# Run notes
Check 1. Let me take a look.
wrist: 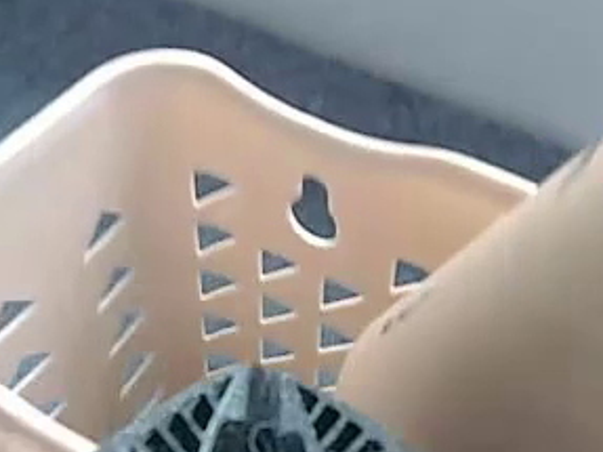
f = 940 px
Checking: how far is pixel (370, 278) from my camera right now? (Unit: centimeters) 19.2cm.
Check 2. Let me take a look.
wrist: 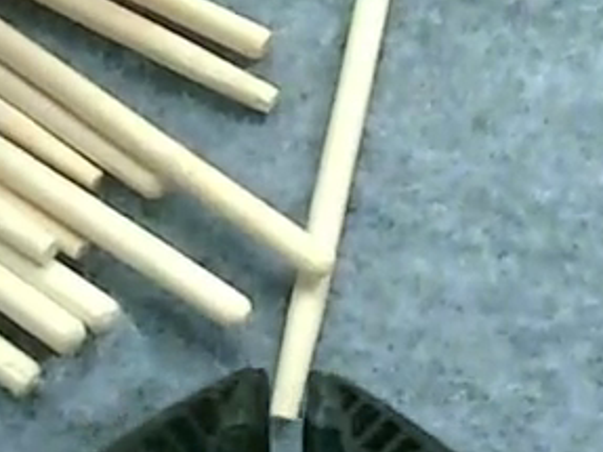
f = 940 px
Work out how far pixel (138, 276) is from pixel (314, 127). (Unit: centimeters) 3.8cm.
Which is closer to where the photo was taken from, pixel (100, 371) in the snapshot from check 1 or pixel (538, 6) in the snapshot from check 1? Pixel (100, 371) in the snapshot from check 1.
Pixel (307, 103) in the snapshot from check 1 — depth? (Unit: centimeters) 41.8cm.
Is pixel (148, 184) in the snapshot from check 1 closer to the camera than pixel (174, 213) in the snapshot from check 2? No.
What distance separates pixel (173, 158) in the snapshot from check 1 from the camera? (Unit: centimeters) 18.9cm.
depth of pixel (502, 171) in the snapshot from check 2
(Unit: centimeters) 15.6cm.
